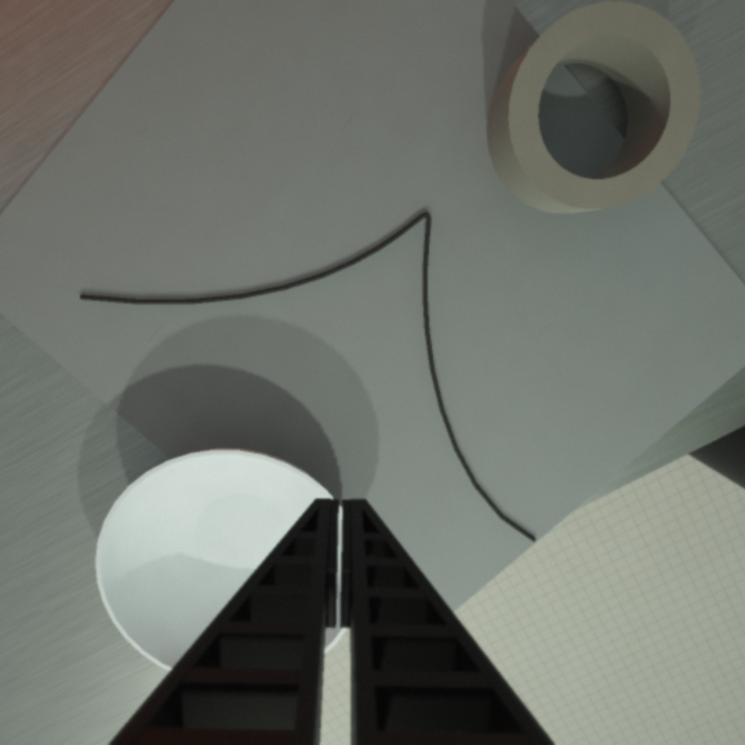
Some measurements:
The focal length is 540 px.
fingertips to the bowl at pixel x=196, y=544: 116 mm to the left / 166 mm down / 256 mm forward
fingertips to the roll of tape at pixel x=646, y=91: 184 mm to the right / 153 mm up / 242 mm forward
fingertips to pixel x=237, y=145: 70 mm to the left / 125 mm up / 265 mm forward
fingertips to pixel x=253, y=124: 60 mm to the left / 138 mm up / 265 mm forward
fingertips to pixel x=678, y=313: 239 mm to the right / 13 mm up / 266 mm forward
